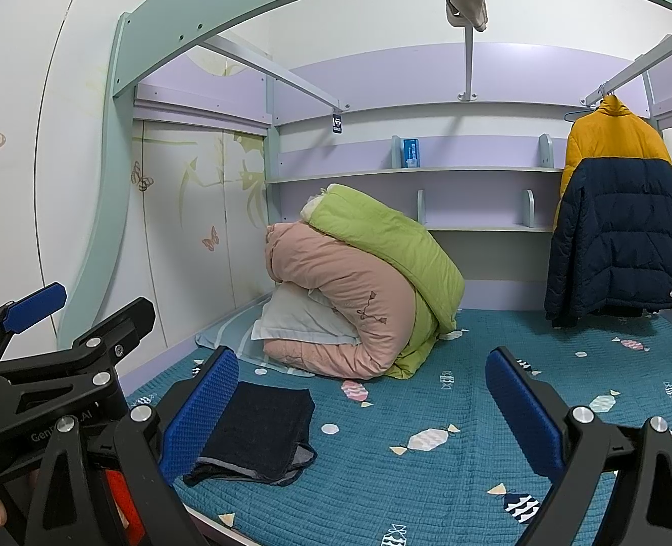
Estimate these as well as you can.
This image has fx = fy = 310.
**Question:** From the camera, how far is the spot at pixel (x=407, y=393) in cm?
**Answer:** 80.6 cm.

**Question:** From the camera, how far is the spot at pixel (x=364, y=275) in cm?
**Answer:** 87.4 cm.

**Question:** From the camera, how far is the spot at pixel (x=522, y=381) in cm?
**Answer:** 7.9 cm.

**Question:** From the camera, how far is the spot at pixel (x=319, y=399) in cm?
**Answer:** 81.8 cm.

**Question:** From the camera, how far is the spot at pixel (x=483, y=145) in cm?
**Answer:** 112.1 cm.

